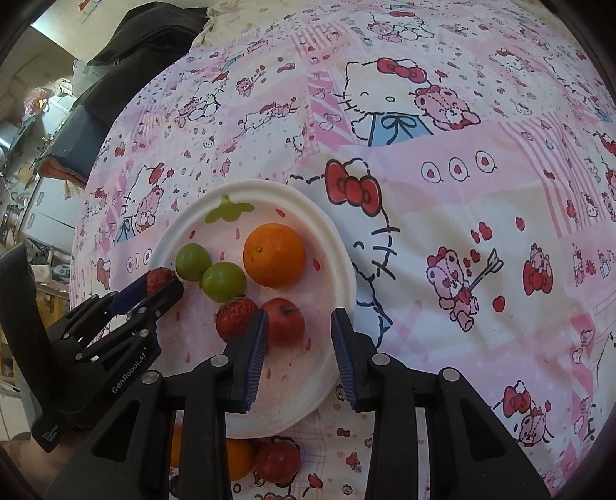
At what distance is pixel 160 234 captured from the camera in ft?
0.71

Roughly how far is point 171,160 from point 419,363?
1.109 feet

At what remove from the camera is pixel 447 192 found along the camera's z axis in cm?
12.4

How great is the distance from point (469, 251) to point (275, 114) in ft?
0.71

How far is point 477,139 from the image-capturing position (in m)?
0.12

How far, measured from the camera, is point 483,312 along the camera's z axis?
104mm

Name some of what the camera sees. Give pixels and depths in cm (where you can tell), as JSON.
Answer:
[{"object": "orange", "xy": [274, 254], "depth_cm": 14.4}, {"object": "red fruit", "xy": [277, 462]}, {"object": "red apple", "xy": [285, 321], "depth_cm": 13.9}, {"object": "plate", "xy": [330, 239], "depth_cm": 14.2}, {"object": "patterned bedspread", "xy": [462, 192], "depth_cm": 11.9}]

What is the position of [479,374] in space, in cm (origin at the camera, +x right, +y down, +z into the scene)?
(10.2, 6.7, 9.2)

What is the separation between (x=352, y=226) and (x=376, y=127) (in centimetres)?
8.5

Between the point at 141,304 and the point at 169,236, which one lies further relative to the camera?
the point at 169,236

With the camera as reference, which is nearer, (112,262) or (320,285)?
(320,285)

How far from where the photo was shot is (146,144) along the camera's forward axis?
0.31m

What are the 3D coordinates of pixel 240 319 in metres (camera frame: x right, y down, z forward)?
(-0.037, 0.041, 0.145)

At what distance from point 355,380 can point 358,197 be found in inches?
4.52

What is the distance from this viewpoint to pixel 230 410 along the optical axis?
61mm

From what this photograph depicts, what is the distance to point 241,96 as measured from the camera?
260 mm

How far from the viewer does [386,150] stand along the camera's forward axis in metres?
0.15

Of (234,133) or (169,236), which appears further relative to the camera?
(234,133)
